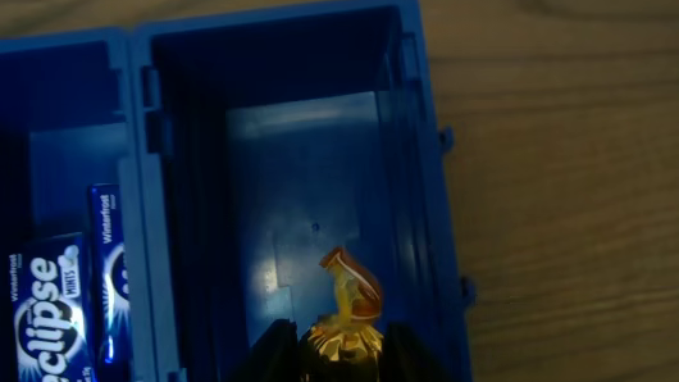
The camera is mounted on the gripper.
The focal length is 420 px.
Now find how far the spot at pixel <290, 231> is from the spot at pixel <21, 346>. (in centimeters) About 12.6 centimeters apart.
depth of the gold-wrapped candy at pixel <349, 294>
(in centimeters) Maybe 9.0 centimeters.
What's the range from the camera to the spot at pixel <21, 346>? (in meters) I'd say 0.182 meters.
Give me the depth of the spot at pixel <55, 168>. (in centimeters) Approximately 21.0 centimeters.
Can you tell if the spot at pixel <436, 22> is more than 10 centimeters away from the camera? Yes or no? Yes
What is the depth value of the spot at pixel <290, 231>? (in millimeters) Its depth is about 210 millimeters.
